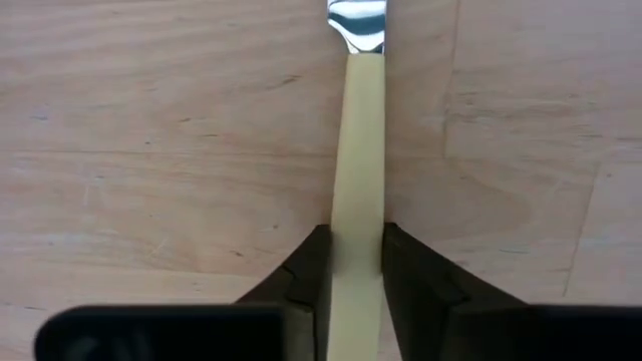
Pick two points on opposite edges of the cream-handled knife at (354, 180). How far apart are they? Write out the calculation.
Actual span: about 1.3 cm
Opposite edges: (335, 180), (383, 180)
Apparent span = 383 - 335 = 48 px
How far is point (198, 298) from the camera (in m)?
0.114
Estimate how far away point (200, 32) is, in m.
0.087
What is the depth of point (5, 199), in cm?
11.2
